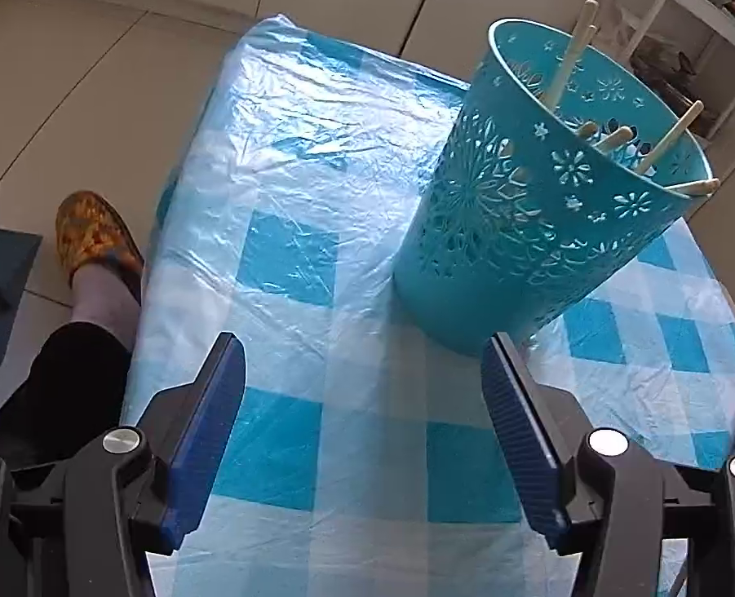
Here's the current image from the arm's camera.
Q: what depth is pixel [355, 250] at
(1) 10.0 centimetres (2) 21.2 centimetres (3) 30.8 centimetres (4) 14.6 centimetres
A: (3)
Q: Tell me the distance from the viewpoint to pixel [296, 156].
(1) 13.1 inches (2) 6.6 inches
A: (1)
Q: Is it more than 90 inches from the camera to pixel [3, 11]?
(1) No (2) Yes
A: (1)
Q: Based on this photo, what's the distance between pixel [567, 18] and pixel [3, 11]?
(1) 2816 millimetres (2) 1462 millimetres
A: (2)
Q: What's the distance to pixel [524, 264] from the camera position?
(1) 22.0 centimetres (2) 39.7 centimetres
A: (1)
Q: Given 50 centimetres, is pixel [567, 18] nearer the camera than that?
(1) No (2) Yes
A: (1)
